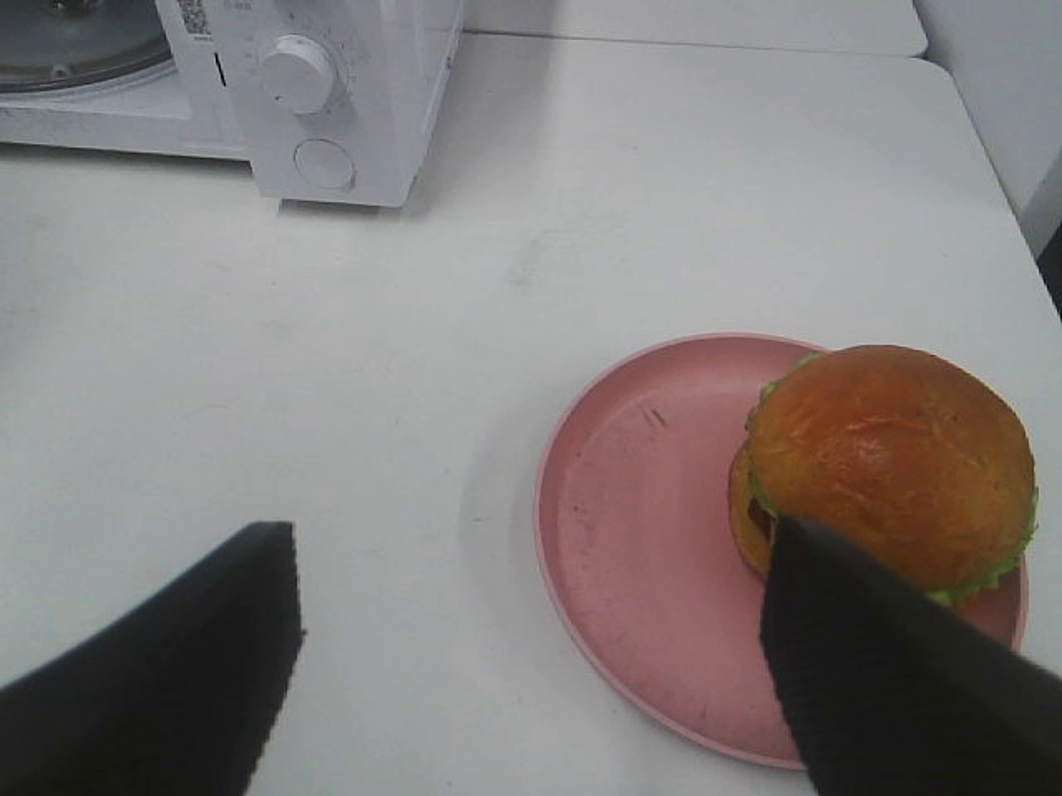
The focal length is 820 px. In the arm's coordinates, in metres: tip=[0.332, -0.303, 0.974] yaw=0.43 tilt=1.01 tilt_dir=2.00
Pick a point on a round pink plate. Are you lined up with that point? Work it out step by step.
Round pink plate: at (639, 499)
Going straight down, the gripper lands: below the picture
Gap right in the picture ≈ 0.059 m
Gap up in the picture ≈ 0.140 m
Picture right, in the arm's axes = (cos(yaw), sin(yaw)) = (cos(0.43), sin(0.43)) = (0.909, 0.417)
Picture up, in the arm's axes = (-sin(yaw), cos(yaw)) = (-0.417, 0.909)
Move = gap right × picture right + gap up × picture up = 0.059 × (0.909, 0.417) + 0.140 × (-0.417, 0.909) = (-0.005, 0.152) m
New position = tip + move = (0.332, -0.303) + (-0.005, 0.152) = (0.327, -0.151) m
Distance to move = √((-0.005)² + 0.152²) = 0.152 m
Lined up (within 0.02 m)? 0.152 ≥ 0.02, so no
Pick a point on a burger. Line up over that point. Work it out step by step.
Burger: at (888, 466)
Going straight down, the gripper lands: below the picture
Gap right in the picture ≈ 0.118 m
Gap up in the picture ≈ 0.087 m
Picture right, in the arm's axes = (cos(yaw), sin(yaw)) = (cos(0.43), sin(0.43)) = (0.909, 0.417)
Picture up, in the arm's axes = (-sin(yaw), cos(yaw)) = (-0.417, 0.909)
Move = gap right × picture right + gap up × picture up = 0.118 × (0.909, 0.417) + 0.087 × (-0.417, 0.909) = (0.071, 0.128) m
New position = tip + move = (0.332, -0.303) + (0.071, 0.128) = (0.403, -0.175) m
Distance to move = √(0.071² + 0.128²) = 0.146 m
Lined up before the move (within 0.02 m)? 0.146 ≥ 0.02, so no
